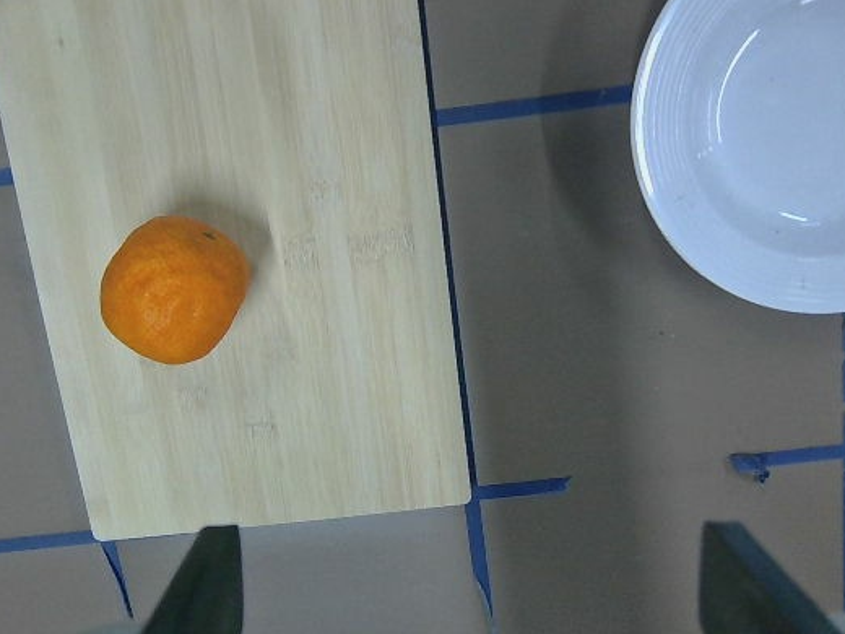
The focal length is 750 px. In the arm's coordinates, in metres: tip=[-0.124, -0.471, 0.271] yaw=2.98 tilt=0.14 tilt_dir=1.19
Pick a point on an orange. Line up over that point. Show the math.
Orange: pixel (176, 282)
Spot straight below the gripper: (442, 259)
Offset right in the picture ~ -0.129 m
Offset up in the picture ~ 0.003 m
Picture right, in the arm's axes = (cos(yaw), sin(yaw)) = (cos(2.98), sin(2.98)) = (-0.987, 0.161)
Picture up, in the arm's axes = (-sin(yaw), cos(yaw)) = (-0.161, -0.987)
Move = offset right * picture right + offset up * picture up = -0.129 * (-0.987, 0.161) + 0.003 * (-0.161, -0.987) = (0.127, -0.024) m
Target = tip + move = (-0.124, -0.471) + (0.127, -0.024) = (0.003, -0.495) m
Distance to move = sqrt(0.127**2 + (-0.024)**2) = 0.129 m
Lined up to begin with (within 0.02 m)? 0.129 >= 0.02, so no
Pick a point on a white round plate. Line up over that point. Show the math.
White round plate: pixel (779, 90)
Spot straight below the gripper: (442, 259)
Offset right in the picture ~ 0.178 m
Offset up in the picture ~ 0.090 m
Picture right, in the arm's axes = (cos(yaw), sin(yaw)) = (cos(2.98), sin(2.98)) = (-0.987, 0.161)
Picture up, in the arm's axes = (-sin(yaw), cos(yaw)) = (-0.161, -0.987)
Move = offset right * picture right + offset up * picture up = 0.178 * (-0.987, 0.161) + 0.090 * (-0.161, -0.987) = (-0.190, -0.060) m
Target = tip + move = (-0.124, -0.471) + (-0.190, -0.060) = (-0.314, -0.531) m
Distance to move = sqrt((-0.190)**2 + (-0.060)**2) = 0.199 m
Lined up to begin with (within 0.02 m)? 0.199 >= 0.02, so no
